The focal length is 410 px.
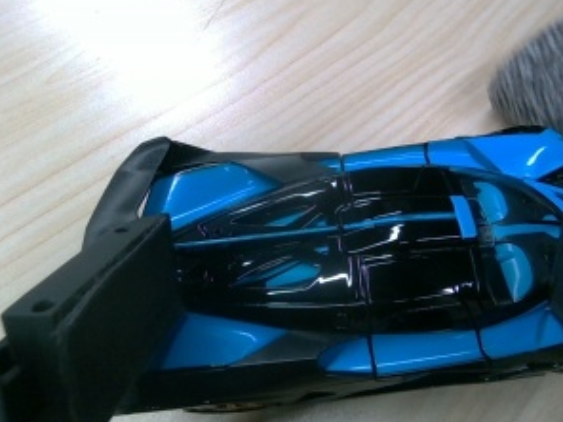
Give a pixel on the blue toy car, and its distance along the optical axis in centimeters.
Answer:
(368, 263), 9.4 centimeters

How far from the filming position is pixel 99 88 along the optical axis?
180mm

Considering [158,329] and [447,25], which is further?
[447,25]

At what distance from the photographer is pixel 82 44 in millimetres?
196

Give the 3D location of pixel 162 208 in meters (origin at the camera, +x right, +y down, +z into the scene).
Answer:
(-0.027, -0.001, 0.097)

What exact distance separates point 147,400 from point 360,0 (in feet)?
0.628

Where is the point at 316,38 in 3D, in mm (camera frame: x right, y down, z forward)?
(16, -78, 185)

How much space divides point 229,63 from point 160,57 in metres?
0.031

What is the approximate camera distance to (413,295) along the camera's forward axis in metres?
0.092

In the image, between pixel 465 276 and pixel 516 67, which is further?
pixel 516 67

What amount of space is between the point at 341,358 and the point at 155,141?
0.069 m

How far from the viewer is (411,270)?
9.3 centimetres

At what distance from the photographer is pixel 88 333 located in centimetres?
6.2

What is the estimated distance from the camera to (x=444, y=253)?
0.094m

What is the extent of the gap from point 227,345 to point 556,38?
0.502 ft

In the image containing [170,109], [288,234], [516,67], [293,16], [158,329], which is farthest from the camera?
[293,16]

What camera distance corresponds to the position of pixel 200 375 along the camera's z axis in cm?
8.1

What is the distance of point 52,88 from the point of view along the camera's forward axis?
0.599ft
